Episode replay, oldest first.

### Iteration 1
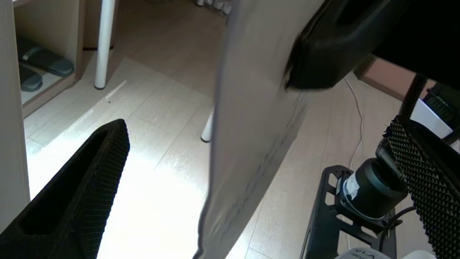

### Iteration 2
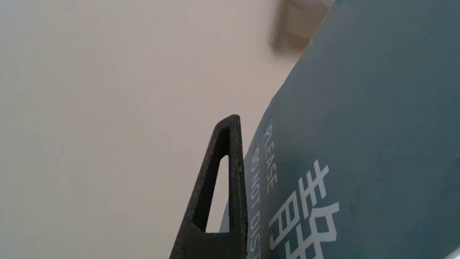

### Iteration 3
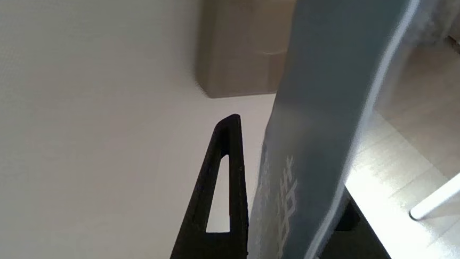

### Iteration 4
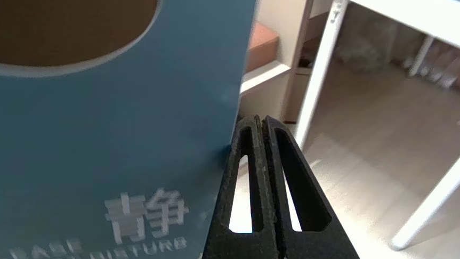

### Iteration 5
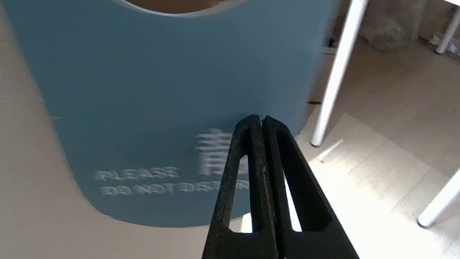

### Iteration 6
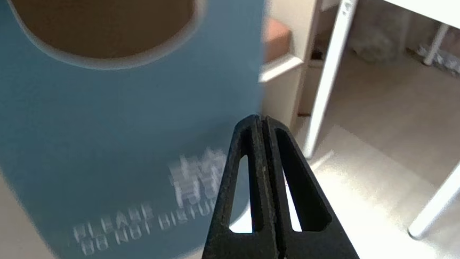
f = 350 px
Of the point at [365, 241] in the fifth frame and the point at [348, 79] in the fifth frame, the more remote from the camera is the point at [348, 79] in the fifth frame.
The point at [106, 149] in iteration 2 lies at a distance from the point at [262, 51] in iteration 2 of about 0.26 meters.
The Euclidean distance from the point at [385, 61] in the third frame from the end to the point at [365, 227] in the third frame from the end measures 1.00 meters.
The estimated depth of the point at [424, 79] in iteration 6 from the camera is 1.83 meters.
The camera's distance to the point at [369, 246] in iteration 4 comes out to 1.15 meters.
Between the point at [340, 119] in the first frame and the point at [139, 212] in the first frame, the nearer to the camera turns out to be the point at [139, 212] in the first frame.
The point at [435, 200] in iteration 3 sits 1.11 meters from the camera.
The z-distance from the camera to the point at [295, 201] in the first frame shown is 1.34 meters.
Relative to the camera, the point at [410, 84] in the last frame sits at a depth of 1.80 meters.
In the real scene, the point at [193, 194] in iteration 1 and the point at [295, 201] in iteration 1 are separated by 0.41 meters, point to point.
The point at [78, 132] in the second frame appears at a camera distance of 0.47 meters.
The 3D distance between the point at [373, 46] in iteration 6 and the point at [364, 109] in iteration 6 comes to 0.44 meters.
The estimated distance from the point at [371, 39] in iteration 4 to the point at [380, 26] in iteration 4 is 0.08 meters.
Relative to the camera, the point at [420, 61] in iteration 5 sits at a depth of 1.84 meters.
